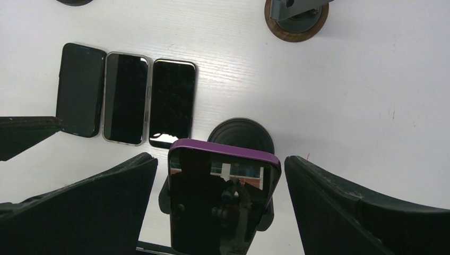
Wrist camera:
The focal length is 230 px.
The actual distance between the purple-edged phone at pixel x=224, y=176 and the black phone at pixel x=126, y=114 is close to 29.2 cm.
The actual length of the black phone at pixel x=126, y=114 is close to 14.7 cm.
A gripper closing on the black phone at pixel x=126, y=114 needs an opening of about 7.1 cm.
